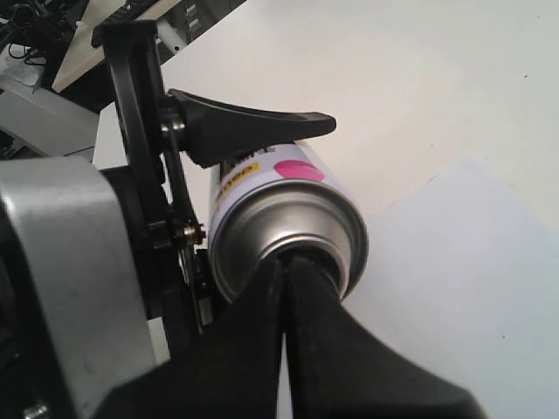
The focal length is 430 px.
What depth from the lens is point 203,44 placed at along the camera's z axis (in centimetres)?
76.4

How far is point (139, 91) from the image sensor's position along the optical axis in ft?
0.593

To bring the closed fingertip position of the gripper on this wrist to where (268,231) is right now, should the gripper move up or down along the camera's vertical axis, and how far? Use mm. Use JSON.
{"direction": "up", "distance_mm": 20}

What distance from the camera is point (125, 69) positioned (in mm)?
175

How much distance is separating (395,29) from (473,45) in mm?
107

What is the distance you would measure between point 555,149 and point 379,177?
11.8 centimetres

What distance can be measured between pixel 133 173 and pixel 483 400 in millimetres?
200

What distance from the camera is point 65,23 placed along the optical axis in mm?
1825

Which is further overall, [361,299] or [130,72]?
[361,299]

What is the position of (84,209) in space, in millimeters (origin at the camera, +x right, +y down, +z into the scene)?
(-57, 5, 127)

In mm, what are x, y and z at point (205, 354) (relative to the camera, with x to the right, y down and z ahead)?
(-12, 26, 69)

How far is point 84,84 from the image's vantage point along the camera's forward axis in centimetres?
168.8

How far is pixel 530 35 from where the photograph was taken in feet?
1.161

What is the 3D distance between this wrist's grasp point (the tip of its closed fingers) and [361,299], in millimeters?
178

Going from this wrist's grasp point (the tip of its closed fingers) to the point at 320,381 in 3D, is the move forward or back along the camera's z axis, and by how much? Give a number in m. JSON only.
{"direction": "back", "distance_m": 0.061}

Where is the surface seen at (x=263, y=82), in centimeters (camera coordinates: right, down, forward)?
(-2.0, -14.2, 55.6)

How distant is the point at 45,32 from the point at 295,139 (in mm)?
1879

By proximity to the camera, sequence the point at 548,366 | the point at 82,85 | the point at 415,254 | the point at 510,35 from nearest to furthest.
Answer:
the point at 548,366 → the point at 415,254 → the point at 510,35 → the point at 82,85

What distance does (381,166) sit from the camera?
0.353 meters

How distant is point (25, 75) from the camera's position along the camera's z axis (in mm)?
1826

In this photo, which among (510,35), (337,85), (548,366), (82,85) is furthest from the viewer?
(82,85)

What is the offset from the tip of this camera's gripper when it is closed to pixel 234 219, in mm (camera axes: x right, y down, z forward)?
(-17, -24, 31)

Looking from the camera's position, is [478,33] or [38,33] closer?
[478,33]

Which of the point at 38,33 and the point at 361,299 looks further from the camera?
the point at 38,33

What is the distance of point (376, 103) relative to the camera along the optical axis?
0.406 metres

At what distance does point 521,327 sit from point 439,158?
0.138 m

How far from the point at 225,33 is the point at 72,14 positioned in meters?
1.528
